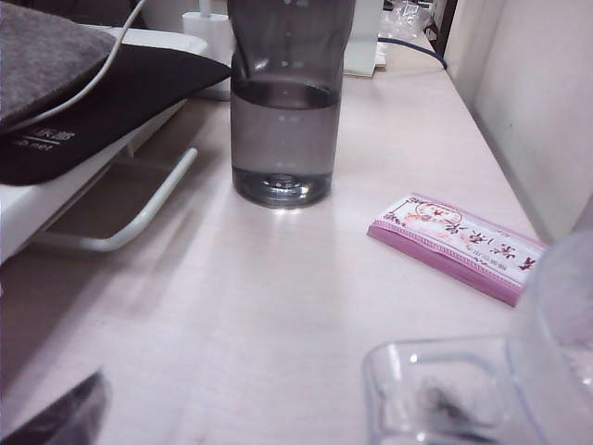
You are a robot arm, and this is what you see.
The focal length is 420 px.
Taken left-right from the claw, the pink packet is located 9 cm right.
